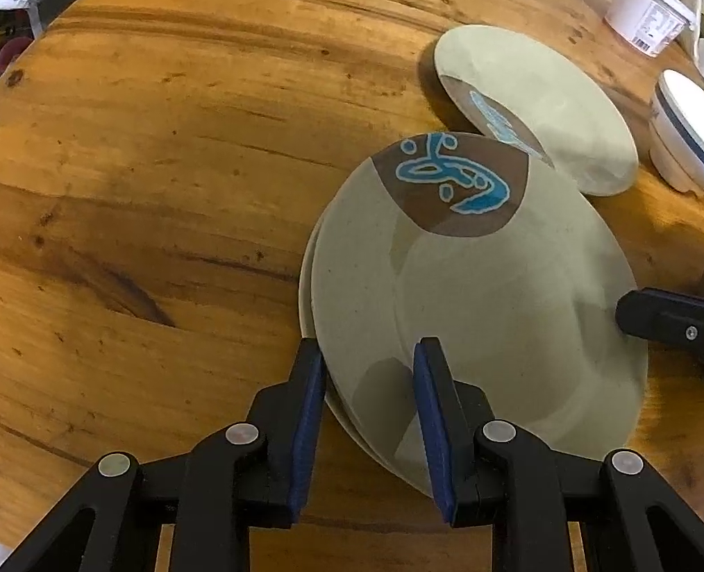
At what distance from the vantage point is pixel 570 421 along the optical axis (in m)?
0.142

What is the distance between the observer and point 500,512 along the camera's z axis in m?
0.065

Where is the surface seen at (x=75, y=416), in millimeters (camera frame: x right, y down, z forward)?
(-96, 48, 121)

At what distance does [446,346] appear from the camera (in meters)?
0.143

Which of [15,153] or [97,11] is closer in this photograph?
[15,153]

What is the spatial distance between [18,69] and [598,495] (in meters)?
0.317

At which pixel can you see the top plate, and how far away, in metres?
[480,291], 0.156 metres

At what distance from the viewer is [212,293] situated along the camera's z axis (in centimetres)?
15.2

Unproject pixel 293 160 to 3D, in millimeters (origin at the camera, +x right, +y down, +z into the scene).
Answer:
(-27, -56, 185)

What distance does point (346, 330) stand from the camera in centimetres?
12.4

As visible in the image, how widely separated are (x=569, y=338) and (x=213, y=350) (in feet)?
0.452

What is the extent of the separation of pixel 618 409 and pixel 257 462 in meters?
0.144

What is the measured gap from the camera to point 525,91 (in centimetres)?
23.9

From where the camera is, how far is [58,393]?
122 millimetres

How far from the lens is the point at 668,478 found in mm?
155

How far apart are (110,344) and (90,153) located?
0.092m

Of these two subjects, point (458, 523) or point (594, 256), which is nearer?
point (458, 523)

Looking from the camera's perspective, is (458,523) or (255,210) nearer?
(458,523)
